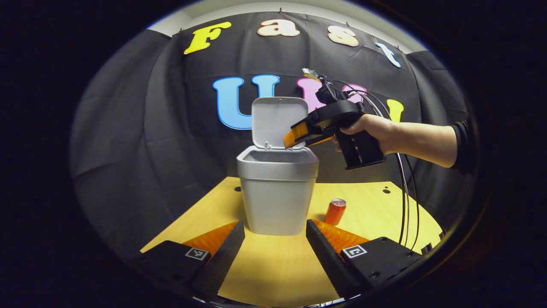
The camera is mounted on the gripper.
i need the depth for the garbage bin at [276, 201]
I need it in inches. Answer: Depth: 13.8 inches.
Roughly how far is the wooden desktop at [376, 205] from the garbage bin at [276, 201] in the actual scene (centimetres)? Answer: Roughly 54.7 centimetres in a straight line.
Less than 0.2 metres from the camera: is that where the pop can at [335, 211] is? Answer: no
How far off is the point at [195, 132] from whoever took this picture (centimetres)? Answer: Approximately 69.2 centimetres.
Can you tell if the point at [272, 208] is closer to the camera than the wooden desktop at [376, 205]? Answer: yes
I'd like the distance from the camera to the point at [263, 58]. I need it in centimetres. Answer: Looks like 50.7 centimetres.
